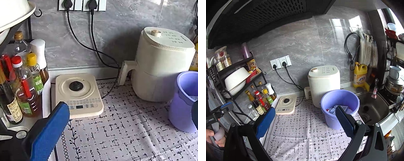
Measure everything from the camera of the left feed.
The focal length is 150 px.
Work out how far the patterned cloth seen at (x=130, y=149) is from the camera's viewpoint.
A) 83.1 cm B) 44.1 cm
B) 44.1 cm
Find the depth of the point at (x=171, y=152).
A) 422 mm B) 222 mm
A) 422 mm
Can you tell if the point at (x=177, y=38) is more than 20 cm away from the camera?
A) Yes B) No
A) Yes
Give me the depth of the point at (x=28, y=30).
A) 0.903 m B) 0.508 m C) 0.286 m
B) 0.508 m
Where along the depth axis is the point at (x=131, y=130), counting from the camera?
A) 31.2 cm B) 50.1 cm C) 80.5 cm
B) 50.1 cm
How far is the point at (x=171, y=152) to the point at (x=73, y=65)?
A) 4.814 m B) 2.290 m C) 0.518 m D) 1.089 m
C) 0.518 m
